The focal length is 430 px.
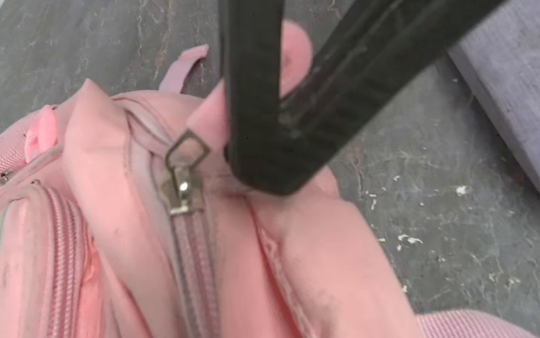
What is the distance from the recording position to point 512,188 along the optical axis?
259mm

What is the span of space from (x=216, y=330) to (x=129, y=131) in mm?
65

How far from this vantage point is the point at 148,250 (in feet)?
0.353

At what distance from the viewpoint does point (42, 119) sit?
22.6cm

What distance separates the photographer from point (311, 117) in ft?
0.285

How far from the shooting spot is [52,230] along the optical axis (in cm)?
14.5

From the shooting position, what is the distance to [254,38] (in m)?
0.076

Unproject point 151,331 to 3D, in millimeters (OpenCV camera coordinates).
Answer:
(-30, 38, 107)

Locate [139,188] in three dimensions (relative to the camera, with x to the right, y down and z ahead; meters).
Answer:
(-0.036, 0.005, 0.113)

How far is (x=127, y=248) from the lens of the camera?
107mm

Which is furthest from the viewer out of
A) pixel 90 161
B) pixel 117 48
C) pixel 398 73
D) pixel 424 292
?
pixel 117 48

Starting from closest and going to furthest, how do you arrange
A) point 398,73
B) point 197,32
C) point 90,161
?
point 398,73 < point 90,161 < point 197,32

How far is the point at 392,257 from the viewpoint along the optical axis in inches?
10.47

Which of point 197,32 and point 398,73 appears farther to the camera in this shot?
point 197,32

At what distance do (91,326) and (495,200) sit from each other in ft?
0.729

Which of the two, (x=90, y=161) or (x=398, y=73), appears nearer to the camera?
(x=398, y=73)

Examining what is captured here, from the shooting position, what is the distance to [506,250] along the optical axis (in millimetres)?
250

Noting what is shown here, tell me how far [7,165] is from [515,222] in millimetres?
284

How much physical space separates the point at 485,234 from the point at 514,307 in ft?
0.118

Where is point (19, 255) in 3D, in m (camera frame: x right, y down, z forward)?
(-0.088, 0.028, 0.142)

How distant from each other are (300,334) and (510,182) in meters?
0.201

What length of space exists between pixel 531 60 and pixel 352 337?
8.13 inches

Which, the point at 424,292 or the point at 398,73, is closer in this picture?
the point at 398,73
